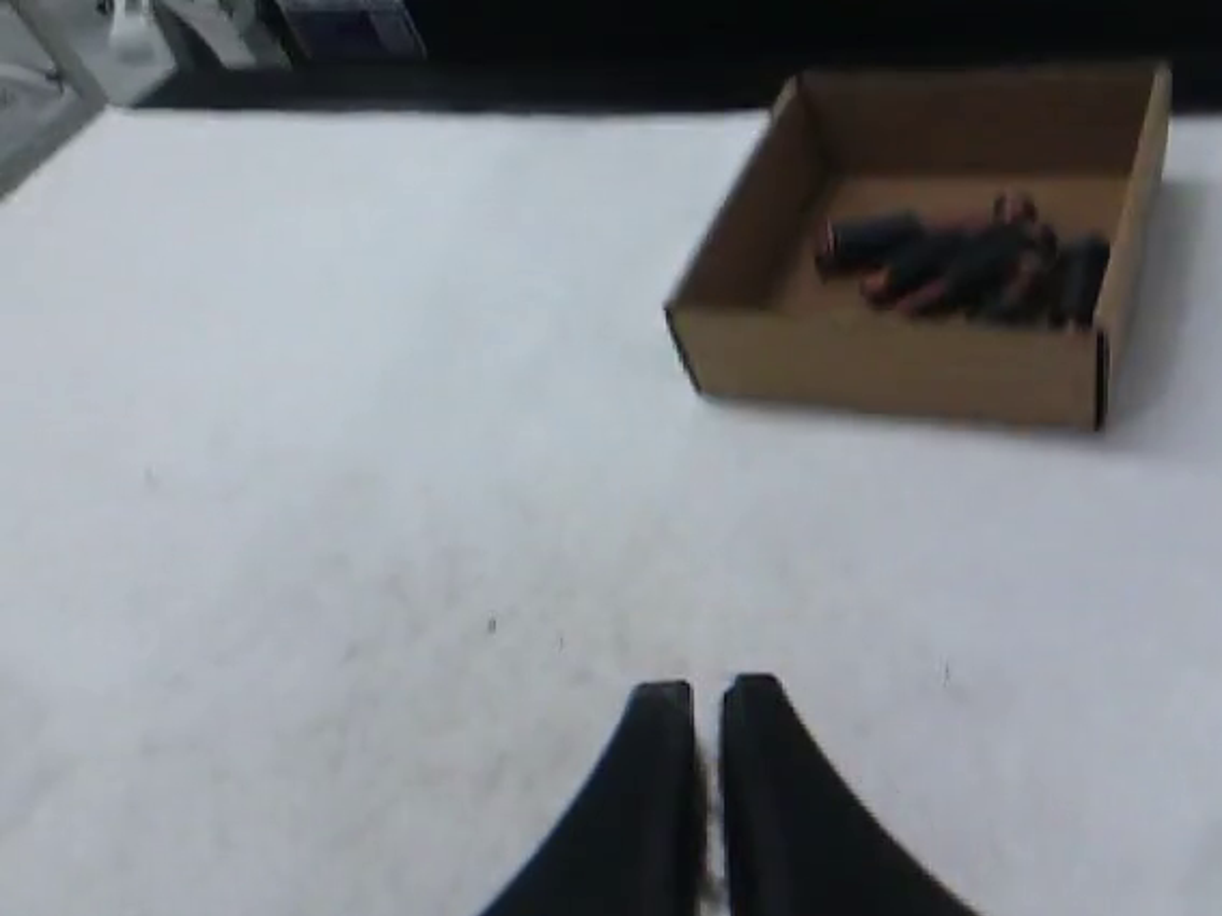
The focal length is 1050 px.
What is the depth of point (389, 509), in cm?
41.5
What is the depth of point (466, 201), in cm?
56.0
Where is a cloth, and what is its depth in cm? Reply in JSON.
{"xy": [326, 432], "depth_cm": 45.9}
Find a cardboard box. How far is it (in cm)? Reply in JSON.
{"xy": [884, 367], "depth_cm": 36.3}
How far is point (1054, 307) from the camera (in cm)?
38.2
